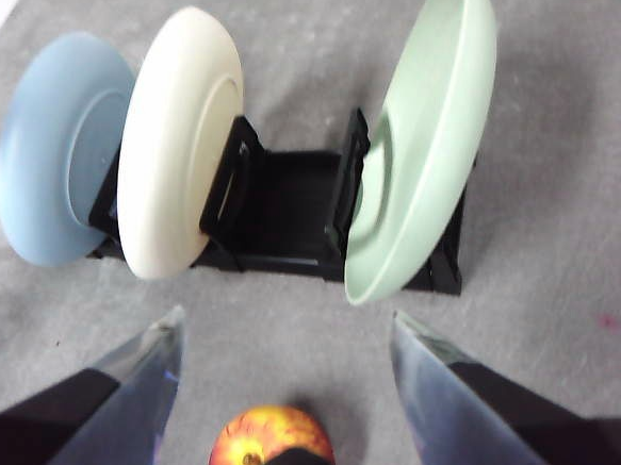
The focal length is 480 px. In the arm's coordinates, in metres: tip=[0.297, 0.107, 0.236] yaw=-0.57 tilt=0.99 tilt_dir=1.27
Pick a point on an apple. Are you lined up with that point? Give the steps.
Apple: pixel (260, 434)
Going straight down, the gripper lands at: (421, 462)
Gap right in the picture ~ -0.081 m
Gap up in the picture ~ 0.010 m
Picture right, in the arm's axes = (cos(yaw), sin(yaw)) = (cos(-0.57), sin(-0.57)) = (0.842, -0.540)
Picture up, in the arm's axes = (-sin(yaw), cos(yaw)) = (0.540, 0.842)
Move = gap right * picture right + gap up * picture up = -0.081 * (0.842, -0.540) + 0.010 * (0.540, 0.842) = (-0.063, 0.052) m
Target = tip + move = (0.297, 0.107) + (-0.063, 0.052) = (0.234, 0.159) m
Distance to move = sqrt((-0.063)**2 + 0.052**2) = 0.082 m
Lined up (within 0.02 m)? 0.082 >= 0.02, so no
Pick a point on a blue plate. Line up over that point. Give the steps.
Blue plate: pixel (61, 136)
Going straight down, the gripper lands at: (421, 462)
Gap right in the picture ~ -0.211 m
Gap up in the picture ~ 0.211 m
Picture right, in the arm's axes = (cos(yaw), sin(yaw)) = (cos(-0.57), sin(-0.57)) = (0.842, -0.540)
Picture up, in the arm's axes = (-sin(yaw), cos(yaw)) = (0.540, 0.842)
Move = gap right * picture right + gap up * picture up = -0.211 * (0.842, -0.540) + 0.211 * (0.540, 0.842) = (-0.064, 0.292) m
Target = tip + move = (0.297, 0.107) + (-0.064, 0.292) = (0.233, 0.399) m
Distance to move = sqrt((-0.064)**2 + 0.292**2) = 0.299 m
Lined up before moving (within 0.02 m)? 0.299 >= 0.02, so no
